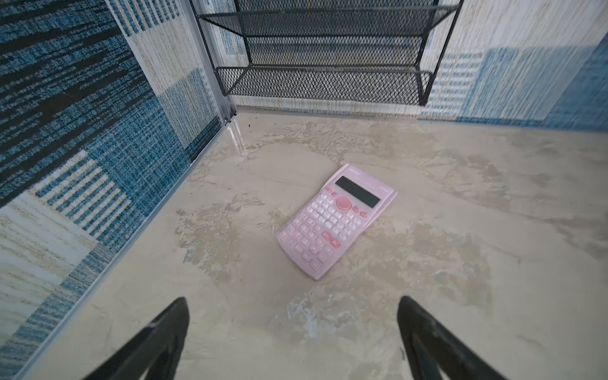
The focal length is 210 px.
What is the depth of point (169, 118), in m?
0.41
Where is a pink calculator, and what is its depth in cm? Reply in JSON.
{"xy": [335, 224], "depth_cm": 25.9}
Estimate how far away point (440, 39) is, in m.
0.33
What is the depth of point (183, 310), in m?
0.09
